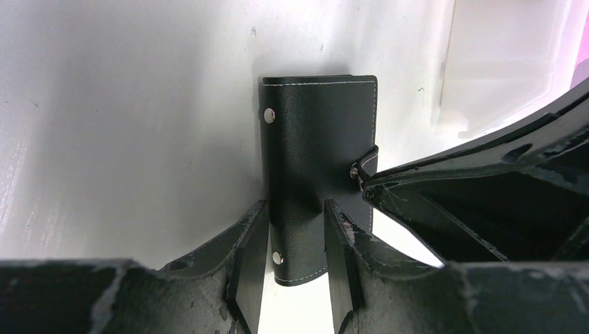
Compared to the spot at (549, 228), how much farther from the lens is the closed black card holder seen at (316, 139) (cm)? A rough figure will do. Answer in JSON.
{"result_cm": 6}
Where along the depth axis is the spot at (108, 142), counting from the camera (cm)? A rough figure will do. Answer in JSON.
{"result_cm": 10}
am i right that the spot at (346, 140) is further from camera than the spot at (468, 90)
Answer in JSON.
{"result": false}
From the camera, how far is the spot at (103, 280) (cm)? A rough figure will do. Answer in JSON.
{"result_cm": 3}
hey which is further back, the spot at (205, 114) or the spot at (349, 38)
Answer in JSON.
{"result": "spot at (349, 38)"}
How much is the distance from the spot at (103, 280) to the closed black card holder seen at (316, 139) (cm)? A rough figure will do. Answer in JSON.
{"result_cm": 12}
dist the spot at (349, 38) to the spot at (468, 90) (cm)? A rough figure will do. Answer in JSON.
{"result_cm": 14}
